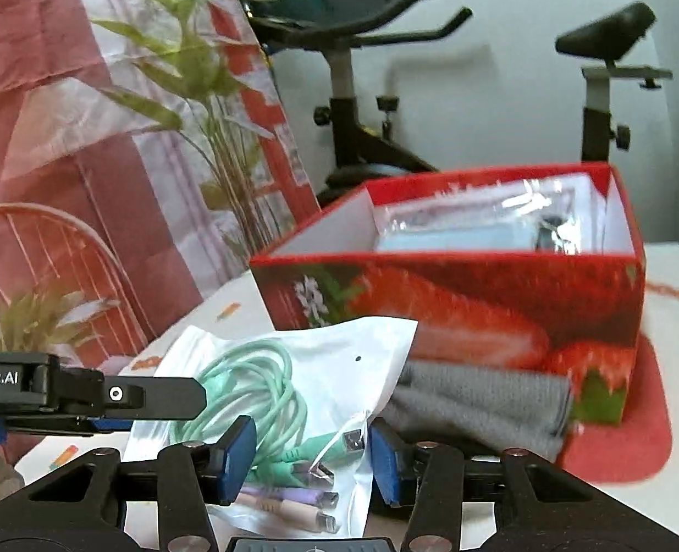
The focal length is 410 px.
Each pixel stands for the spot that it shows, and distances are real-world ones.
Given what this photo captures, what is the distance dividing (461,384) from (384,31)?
1.127 meters

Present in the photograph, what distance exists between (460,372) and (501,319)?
43 mm

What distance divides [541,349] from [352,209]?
295 mm

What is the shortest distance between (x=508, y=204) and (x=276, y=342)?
30.2 cm

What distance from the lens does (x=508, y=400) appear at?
9.11 inches

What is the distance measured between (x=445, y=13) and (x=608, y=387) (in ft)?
3.581

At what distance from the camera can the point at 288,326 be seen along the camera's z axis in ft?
1.198

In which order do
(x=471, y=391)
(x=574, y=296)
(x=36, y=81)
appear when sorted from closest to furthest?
(x=574, y=296)
(x=471, y=391)
(x=36, y=81)

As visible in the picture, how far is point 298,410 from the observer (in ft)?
0.533

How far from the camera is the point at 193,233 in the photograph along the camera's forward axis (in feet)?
2.182

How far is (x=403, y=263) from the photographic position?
267 mm

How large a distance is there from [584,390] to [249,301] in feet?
1.607

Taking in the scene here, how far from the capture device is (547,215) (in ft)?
1.143

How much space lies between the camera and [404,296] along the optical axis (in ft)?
0.913

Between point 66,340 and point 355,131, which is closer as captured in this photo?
point 66,340

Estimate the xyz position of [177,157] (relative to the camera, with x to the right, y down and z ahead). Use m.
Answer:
(-0.269, -0.207, 0.639)

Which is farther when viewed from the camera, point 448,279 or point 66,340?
point 66,340

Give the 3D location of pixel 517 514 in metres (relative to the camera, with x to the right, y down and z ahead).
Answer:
(0.035, 0.044, 0.064)

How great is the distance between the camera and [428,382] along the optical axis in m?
0.260

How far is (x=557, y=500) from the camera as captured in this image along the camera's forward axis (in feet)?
0.238

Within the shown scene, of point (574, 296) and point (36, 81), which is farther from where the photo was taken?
point (36, 81)

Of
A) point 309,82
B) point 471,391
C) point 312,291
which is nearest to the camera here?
point 471,391

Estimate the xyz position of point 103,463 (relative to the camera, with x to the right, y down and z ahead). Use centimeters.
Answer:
(-5.6, 4.3, 7.9)
